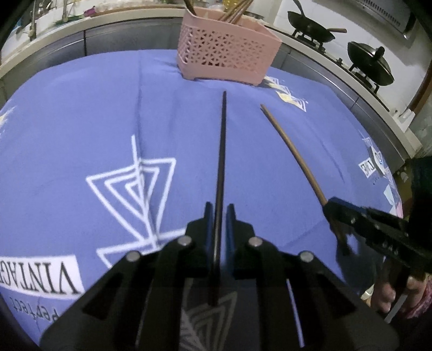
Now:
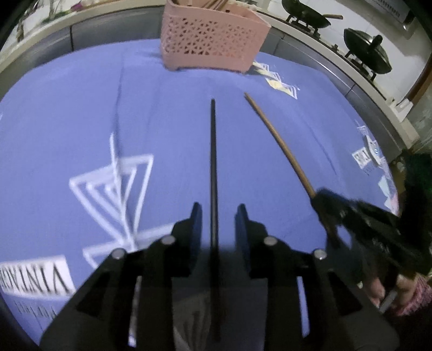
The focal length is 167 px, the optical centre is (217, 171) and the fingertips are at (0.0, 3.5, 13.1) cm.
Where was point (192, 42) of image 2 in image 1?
[210, 53]
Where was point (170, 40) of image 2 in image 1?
[189, 50]
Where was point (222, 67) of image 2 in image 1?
[236, 79]
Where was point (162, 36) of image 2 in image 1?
[180, 46]
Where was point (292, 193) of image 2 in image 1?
[306, 201]
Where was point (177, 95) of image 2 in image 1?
[195, 103]
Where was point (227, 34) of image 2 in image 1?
[242, 48]
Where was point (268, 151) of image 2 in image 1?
[283, 160]
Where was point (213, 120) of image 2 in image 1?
[223, 124]
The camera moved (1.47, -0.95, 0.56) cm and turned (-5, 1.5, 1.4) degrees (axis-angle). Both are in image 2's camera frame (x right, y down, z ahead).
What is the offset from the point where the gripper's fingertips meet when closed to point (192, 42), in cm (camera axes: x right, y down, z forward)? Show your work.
Match in image 1: (210, 53)
Lens distortion: too large to triangulate
Depth: about 17.6 cm
Right of the camera: about -3.4 cm
Down from the camera: about -17.9 cm
From the fingertips = (right, down, depth) - fingertips = (-3.4, -17.9, 17.6) - (0.0, 3.5, 13.1) = (-3.4, -21.4, 4.5) cm
Between the fingers? no
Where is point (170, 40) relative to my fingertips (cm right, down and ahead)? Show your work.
Match in image 1: (189, 50)
Lens distortion: too large to triangulate
Depth: about 16.4 cm
Right of the camera: about -6.3 cm
Down from the camera: about -17.6 cm
From the fingertips = (right, down, depth) - fingertips = (-6.3, -17.6, 16.4) - (0.0, 3.5, 13.1) = (-6.3, -21.1, 3.3) cm
Between the fingers? no
